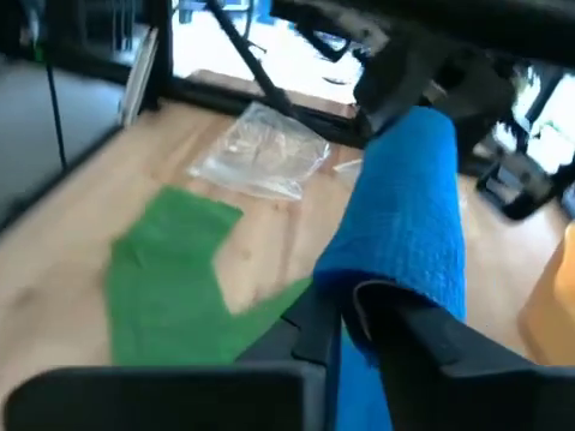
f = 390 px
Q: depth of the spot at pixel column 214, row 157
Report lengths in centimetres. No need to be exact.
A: 55 cm
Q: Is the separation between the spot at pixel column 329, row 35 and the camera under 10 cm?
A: no
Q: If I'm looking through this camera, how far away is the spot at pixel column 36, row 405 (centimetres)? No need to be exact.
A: 4 cm
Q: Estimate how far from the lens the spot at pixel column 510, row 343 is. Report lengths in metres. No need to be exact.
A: 0.39 m
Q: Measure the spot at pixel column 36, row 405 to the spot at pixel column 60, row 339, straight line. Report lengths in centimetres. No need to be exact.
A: 33 cm
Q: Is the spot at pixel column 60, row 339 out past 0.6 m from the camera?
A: no
